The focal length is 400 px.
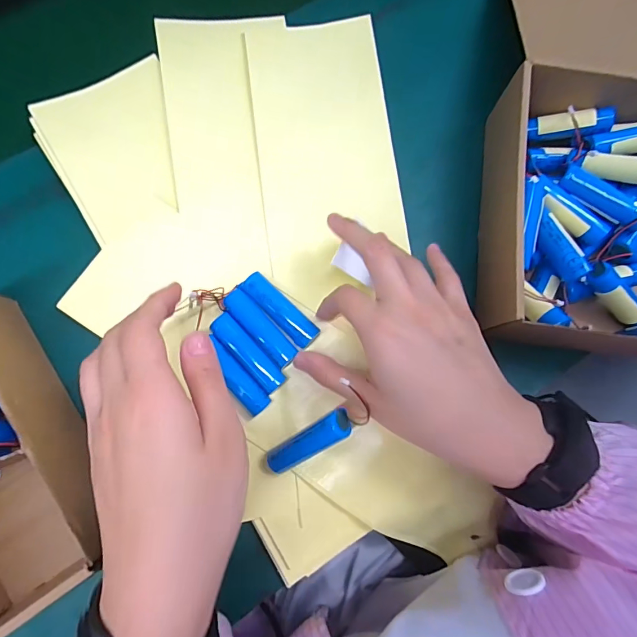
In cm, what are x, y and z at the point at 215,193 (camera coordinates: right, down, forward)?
(-8.3, -10.0, 32.0)

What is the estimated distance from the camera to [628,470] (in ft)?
0.723

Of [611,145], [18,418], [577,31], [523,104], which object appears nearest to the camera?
[18,418]

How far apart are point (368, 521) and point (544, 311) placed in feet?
0.639

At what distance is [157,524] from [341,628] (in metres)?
0.234

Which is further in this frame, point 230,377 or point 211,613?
point 230,377

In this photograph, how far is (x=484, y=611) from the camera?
20.4cm

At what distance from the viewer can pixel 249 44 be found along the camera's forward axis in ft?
1.113

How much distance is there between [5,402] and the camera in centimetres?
23.2

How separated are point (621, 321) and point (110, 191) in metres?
0.415

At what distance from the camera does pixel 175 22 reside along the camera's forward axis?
1.090 feet

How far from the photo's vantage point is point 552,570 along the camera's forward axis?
8.32 inches

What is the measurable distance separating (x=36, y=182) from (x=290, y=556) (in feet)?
1.118

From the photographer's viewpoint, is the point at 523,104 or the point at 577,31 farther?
the point at 577,31

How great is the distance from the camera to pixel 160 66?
0.327 meters

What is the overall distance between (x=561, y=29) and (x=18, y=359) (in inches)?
28.14

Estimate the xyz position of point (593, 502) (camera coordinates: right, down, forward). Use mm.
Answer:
(148, 99, 216)

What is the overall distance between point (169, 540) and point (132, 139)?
29.4 cm

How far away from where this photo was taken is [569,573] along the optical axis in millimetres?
206

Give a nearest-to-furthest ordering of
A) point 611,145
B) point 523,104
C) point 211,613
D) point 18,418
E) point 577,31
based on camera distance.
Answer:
point 211,613, point 18,418, point 523,104, point 611,145, point 577,31

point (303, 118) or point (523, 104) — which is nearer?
point (523, 104)

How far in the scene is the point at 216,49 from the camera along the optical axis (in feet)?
1.095

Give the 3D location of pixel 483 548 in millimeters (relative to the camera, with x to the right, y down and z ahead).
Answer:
(125, 174, 302)
